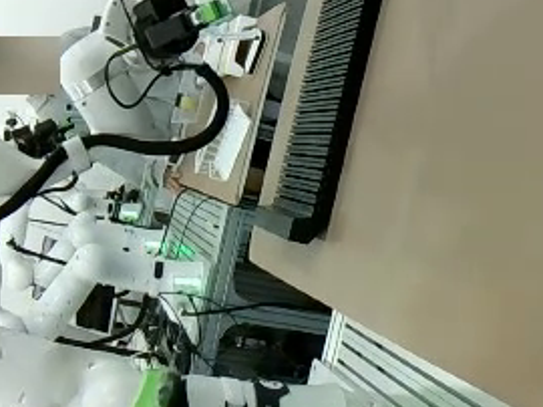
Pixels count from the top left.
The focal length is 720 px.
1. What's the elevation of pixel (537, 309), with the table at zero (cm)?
0.0 cm.
